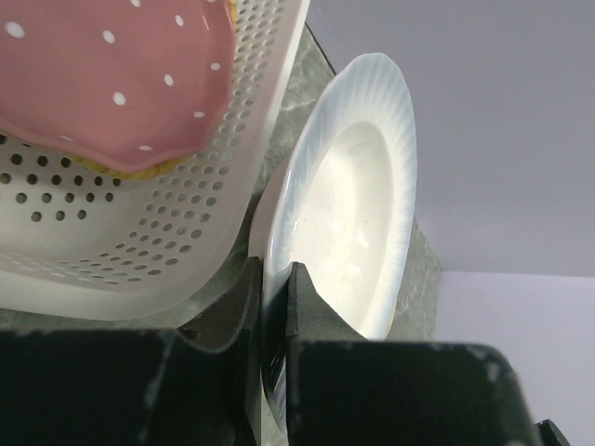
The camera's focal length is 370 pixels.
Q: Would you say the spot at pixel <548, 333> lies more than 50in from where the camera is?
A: no
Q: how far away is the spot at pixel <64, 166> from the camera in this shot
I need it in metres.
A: It's roughly 0.214m from the lens.
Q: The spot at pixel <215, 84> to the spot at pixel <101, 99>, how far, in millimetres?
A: Around 85mm, point to point.
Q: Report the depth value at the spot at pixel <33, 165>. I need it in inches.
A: 7.9in.
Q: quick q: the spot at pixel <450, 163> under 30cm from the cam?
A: no
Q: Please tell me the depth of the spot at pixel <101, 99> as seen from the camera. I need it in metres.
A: Roughly 0.186m.
